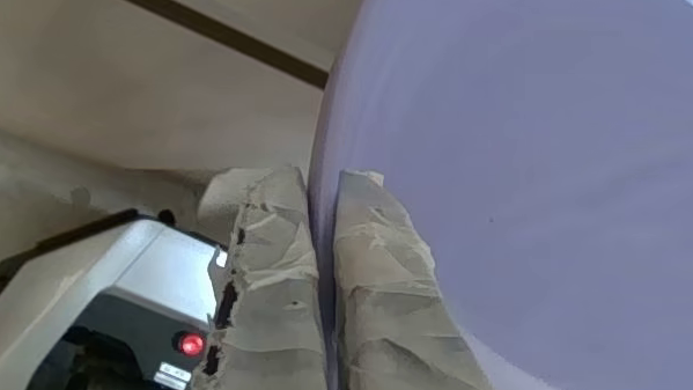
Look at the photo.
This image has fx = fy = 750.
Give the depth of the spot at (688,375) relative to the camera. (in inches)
8.2 inches

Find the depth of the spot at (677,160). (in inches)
8.2 inches

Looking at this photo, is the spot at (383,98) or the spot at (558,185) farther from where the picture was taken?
the spot at (558,185)

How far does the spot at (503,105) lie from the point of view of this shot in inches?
7.1 inches

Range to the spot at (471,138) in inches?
7.0 inches

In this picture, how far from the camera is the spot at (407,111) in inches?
6.5 inches

